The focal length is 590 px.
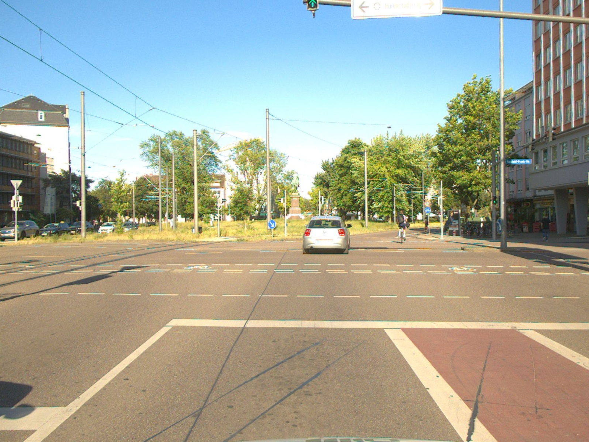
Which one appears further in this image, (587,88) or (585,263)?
(587,88)

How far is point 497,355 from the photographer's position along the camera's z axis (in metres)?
6.51

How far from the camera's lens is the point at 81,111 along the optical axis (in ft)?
156

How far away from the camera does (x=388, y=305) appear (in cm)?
1005

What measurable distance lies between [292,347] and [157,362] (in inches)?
61.0

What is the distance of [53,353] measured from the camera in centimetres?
663

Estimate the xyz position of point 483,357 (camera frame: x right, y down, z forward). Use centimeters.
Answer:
(208, 143, 647)

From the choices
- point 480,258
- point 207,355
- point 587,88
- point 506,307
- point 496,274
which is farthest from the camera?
point 587,88

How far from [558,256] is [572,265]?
10.3 ft

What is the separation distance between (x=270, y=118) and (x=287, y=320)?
49260mm

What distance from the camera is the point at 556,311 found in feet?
31.1

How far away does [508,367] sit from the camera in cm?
601

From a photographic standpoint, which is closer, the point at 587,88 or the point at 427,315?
the point at 427,315

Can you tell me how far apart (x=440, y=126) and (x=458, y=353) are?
59.3 meters

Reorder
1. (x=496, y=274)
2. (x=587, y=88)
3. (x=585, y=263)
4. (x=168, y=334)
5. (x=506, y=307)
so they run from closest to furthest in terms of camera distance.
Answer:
(x=168, y=334) < (x=506, y=307) < (x=496, y=274) < (x=585, y=263) < (x=587, y=88)

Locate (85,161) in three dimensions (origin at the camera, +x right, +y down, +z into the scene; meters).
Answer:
(-16.44, -4.50, 47.64)

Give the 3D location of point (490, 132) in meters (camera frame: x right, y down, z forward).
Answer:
(21.01, -8.99, 62.69)

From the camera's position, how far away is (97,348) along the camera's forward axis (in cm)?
685

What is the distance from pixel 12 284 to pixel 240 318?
7.23 meters

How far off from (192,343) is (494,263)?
13.1 m

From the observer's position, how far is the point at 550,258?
64.8 ft

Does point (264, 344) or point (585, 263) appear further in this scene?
point (585, 263)

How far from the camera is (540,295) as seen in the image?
37.1 feet
